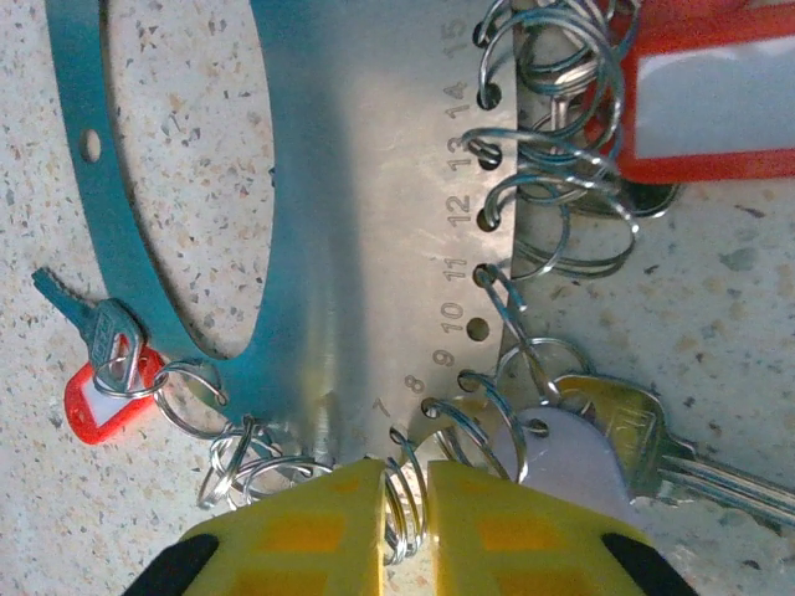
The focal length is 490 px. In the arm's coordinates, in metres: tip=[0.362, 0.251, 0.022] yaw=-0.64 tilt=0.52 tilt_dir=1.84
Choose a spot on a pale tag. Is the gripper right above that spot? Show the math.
Pale tag: pixel (584, 460)
Where the gripper would land: (419, 468)
Error right in the picture ≈ 0.032 m
Error up in the picture ≈ 0.007 m
Picture right, in the arm's axes = (cos(yaw), sin(yaw)) = (cos(-0.64), sin(-0.64)) = (0.802, -0.597)
Picture up, in the arm's axes = (-sin(yaw), cos(yaw)) = (0.597, 0.802)
Move = error right × picture right + error up × picture up = 0.032 × (0.802, -0.597) + 0.007 × (0.597, 0.802) = (0.030, -0.013) m
Target = tip + move = (0.362, 0.251) + (0.030, -0.013) = (0.392, 0.238) m
Length of the move = √(0.030² + (-0.013)²) = 0.033 m
Lined up (within 0.02 m)? 0.033 ≥ 0.02, so no
